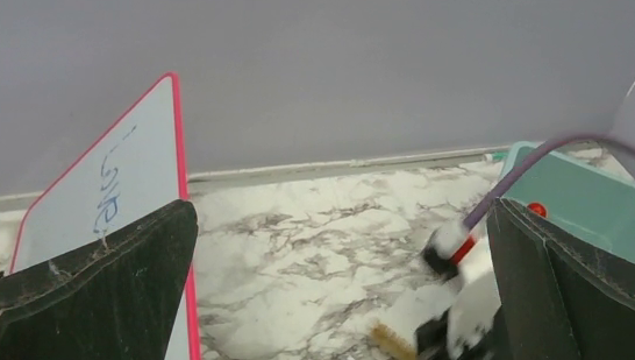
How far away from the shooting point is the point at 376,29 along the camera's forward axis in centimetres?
69.9

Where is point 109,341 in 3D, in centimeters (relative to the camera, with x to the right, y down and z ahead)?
(-4.0, 3.1, 10.3)

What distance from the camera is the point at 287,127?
2.606 feet

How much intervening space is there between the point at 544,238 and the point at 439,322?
0.767 ft

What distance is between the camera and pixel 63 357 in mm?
89

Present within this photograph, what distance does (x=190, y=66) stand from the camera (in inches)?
26.65

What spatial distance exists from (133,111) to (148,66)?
0.247 ft

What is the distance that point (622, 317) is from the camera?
0.234 feet

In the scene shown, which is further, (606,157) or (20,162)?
(606,157)

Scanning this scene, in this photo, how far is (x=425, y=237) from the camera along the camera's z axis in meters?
0.765

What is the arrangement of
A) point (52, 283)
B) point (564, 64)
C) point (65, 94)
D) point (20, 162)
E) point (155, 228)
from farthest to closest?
point (564, 64), point (20, 162), point (65, 94), point (155, 228), point (52, 283)

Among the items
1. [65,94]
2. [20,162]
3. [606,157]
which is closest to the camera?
[65,94]

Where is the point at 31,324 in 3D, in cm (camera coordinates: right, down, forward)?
(-4.2, 2.1, 8.0)

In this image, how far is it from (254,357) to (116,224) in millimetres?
227

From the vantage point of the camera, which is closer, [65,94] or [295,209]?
[65,94]

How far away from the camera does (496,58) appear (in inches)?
31.12

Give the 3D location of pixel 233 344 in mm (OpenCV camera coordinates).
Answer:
(-98, 194, 624)

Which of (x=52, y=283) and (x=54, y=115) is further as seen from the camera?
(x=54, y=115)

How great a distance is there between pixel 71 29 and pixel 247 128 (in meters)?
0.268

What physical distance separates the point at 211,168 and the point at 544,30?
0.582 meters

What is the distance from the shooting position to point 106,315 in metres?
0.102

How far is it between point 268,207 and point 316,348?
0.773 ft

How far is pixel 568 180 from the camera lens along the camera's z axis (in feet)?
2.349
